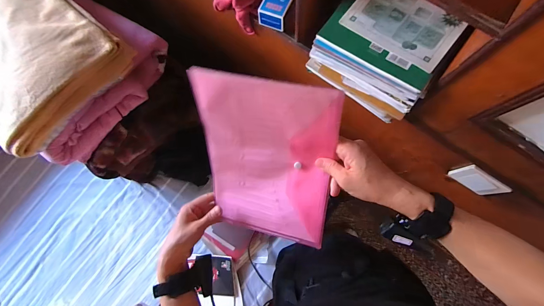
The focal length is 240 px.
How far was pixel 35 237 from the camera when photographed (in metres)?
1.018

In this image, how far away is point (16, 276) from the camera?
97.6cm

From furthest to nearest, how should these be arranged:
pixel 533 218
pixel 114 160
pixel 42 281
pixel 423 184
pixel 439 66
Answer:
pixel 42 281 > pixel 114 160 > pixel 423 184 > pixel 533 218 > pixel 439 66

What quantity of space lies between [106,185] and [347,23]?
1.101m

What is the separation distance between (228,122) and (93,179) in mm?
974

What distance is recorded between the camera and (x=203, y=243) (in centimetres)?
94.2

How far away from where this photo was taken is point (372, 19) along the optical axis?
0.445 meters

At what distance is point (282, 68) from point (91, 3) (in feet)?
1.996

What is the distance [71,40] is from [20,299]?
1046 millimetres

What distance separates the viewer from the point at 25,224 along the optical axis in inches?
41.01

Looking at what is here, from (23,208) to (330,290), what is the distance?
1.331 m

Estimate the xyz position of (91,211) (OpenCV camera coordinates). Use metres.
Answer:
(-0.767, 0.248, 1.040)

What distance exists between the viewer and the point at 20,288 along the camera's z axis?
0.961 meters

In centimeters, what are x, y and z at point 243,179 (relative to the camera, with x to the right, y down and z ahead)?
(-5.4, 4.9, 46.1)

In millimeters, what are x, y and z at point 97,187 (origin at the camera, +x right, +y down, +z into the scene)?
(-750, 150, 1048)

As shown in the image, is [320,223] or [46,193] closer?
[320,223]

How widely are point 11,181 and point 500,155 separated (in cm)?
170.5

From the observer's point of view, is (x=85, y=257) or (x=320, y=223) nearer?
(x=320, y=223)

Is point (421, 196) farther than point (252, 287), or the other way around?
point (252, 287)

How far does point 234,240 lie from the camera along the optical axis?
0.908 m

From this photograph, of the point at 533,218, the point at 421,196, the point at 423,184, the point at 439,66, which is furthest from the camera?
the point at 423,184

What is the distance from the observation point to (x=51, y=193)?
1069 mm

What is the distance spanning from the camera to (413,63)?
0.421 metres
